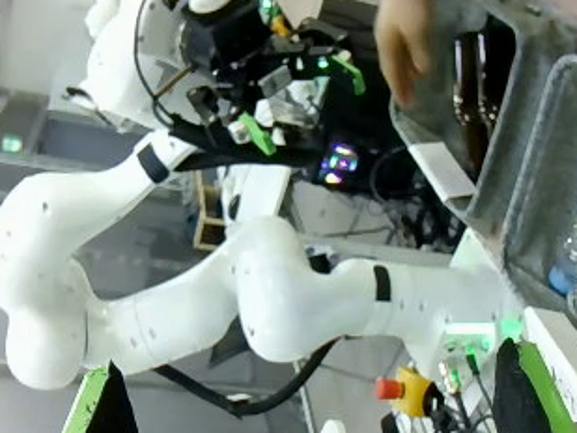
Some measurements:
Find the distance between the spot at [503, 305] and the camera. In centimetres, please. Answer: about 94.9 cm
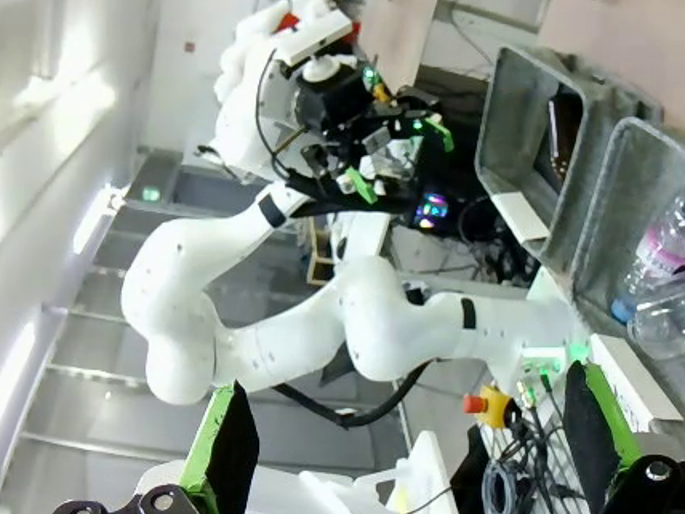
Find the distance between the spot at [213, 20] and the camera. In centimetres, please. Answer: about 512.2 cm
